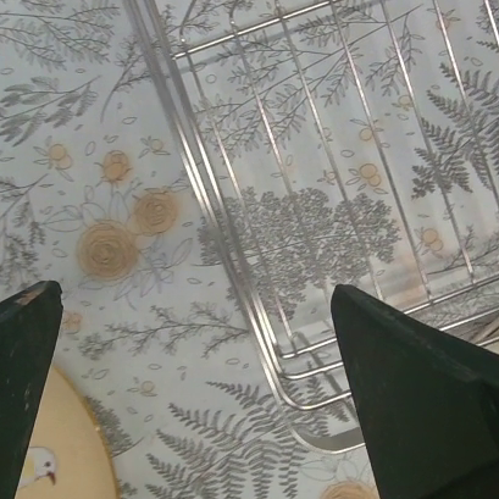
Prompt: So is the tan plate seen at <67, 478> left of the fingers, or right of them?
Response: left

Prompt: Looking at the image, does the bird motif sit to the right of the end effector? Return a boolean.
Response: False

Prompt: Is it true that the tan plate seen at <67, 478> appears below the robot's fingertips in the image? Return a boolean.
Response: True

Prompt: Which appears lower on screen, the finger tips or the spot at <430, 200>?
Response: The finger tips

